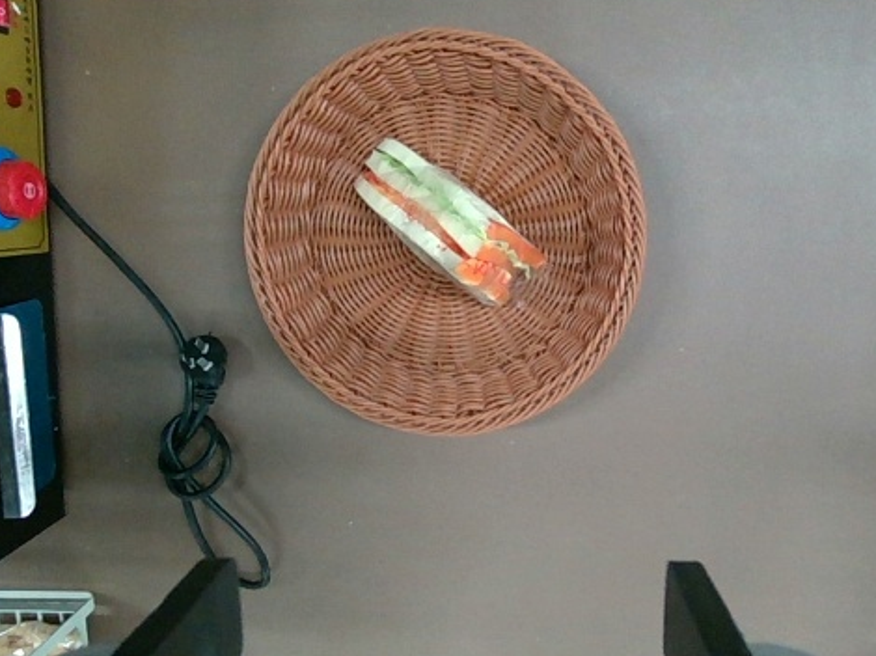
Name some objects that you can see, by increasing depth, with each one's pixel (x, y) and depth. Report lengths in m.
1. wrapped sandwich: [442, 220]; 0.471 m
2. brown wicker basket: [388, 340]; 0.582 m
3. black power cord: [194, 455]; 0.613 m

